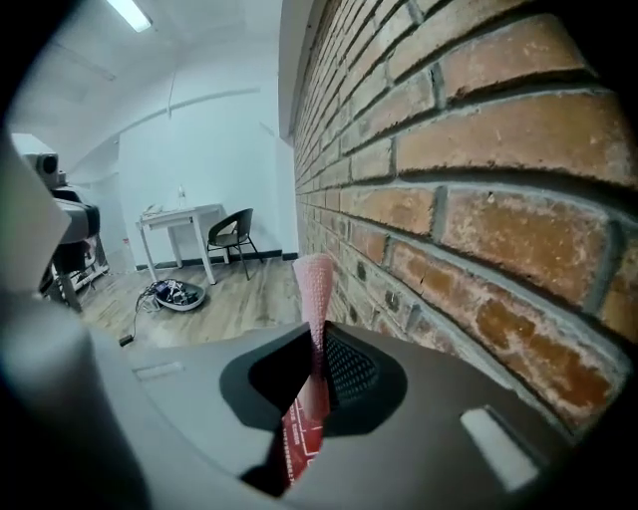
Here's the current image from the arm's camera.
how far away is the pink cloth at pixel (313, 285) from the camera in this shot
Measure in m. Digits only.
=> 0.104
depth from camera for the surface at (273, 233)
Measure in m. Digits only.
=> 1.822
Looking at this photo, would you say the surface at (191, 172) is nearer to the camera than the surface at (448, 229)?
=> no
